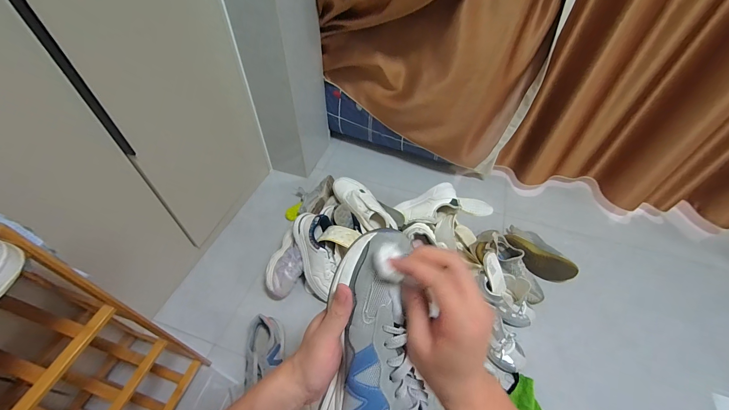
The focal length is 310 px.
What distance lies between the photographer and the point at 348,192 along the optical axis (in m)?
1.115

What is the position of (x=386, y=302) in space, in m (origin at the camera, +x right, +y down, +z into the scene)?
(0.021, 0.094, 0.297)

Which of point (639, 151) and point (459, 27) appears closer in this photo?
point (459, 27)

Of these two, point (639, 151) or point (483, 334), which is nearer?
point (483, 334)

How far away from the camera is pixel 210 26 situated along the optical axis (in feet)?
2.541

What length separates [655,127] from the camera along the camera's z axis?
42.94 inches

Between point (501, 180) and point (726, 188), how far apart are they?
78.9 cm

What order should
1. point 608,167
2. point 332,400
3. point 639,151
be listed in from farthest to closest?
point 608,167 > point 639,151 > point 332,400

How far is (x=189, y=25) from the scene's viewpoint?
0.711 metres

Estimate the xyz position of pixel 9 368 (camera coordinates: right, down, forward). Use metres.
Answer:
(-0.600, 0.276, 0.517)

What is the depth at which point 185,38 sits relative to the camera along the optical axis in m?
0.719

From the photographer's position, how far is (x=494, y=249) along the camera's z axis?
3.474ft

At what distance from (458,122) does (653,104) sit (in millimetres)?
678

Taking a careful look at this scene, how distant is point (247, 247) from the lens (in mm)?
1133

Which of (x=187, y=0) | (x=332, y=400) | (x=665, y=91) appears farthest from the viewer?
(x=665, y=91)

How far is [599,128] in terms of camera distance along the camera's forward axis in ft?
3.872

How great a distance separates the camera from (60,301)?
695 mm

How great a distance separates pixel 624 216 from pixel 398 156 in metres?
1.004

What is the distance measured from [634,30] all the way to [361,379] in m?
1.176

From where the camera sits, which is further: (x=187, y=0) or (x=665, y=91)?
(x=665, y=91)

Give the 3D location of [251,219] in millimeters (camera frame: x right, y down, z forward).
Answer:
(-447, 58, 1209)

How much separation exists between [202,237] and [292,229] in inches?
14.06

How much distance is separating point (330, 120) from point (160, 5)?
0.917m
